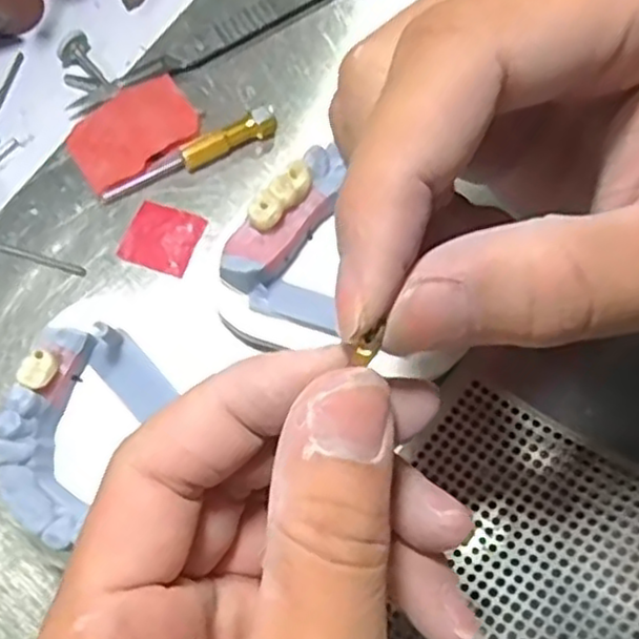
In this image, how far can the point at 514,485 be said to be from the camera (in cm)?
21.7

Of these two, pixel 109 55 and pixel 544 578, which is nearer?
pixel 544 578

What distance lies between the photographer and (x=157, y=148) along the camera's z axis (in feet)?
0.828

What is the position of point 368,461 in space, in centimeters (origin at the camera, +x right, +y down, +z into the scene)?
(0.9, 2.6, 13.2)

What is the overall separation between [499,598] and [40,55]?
0.760ft

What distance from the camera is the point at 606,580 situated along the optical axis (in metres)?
0.195

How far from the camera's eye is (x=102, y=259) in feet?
0.796

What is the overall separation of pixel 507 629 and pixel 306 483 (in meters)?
0.102

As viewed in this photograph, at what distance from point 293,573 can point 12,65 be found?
218 millimetres

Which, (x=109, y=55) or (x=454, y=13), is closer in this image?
(x=454, y=13)

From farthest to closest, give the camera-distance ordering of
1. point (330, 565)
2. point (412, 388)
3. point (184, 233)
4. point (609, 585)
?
point (184, 233) → point (609, 585) → point (412, 388) → point (330, 565)

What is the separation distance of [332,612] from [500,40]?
9.4 centimetres

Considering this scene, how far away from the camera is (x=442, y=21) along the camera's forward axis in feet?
0.408

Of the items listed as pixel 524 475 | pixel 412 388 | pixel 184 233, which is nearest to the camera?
pixel 412 388

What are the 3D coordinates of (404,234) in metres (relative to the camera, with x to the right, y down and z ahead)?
(0.013, -0.013, 0.125)

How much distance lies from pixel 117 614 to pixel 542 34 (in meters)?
0.119

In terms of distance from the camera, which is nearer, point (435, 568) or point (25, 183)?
point (435, 568)

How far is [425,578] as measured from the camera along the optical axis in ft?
0.498

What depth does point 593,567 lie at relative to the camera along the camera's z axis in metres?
0.198

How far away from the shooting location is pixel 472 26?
122 mm

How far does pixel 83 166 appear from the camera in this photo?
9.88 inches

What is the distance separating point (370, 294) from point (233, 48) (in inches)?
6.79

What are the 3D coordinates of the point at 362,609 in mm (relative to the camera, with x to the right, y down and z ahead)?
(7, 49, 121)
